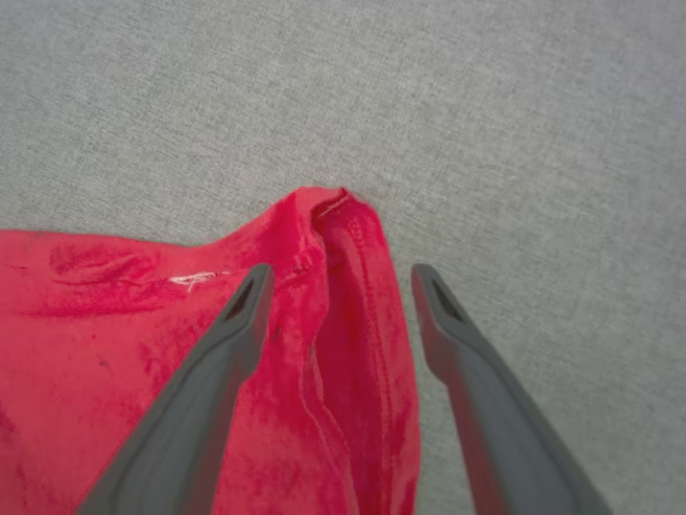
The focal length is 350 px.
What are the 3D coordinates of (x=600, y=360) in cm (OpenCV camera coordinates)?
(10.3, 4.1, 13.9)

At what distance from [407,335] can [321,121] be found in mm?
97

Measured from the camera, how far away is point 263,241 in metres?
0.14

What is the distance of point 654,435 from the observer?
136mm

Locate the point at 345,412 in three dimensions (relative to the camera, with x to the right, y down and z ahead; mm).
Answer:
(1, 61, 139)

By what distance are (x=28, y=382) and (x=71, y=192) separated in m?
0.08

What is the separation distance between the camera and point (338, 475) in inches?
5.30

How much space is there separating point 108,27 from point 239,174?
10.0 cm

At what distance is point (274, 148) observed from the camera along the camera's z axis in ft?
0.49

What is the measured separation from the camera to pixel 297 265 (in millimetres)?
141

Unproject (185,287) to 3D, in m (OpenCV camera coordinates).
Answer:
(-0.065, 0.012, 0.144)

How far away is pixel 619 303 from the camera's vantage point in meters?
0.14

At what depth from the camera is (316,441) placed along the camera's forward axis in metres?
0.14

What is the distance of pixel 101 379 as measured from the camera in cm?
14.2

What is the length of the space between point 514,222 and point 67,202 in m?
0.19

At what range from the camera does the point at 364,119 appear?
0.494ft

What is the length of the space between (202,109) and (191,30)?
0.04m

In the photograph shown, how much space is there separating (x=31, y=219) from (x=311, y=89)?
0.457ft
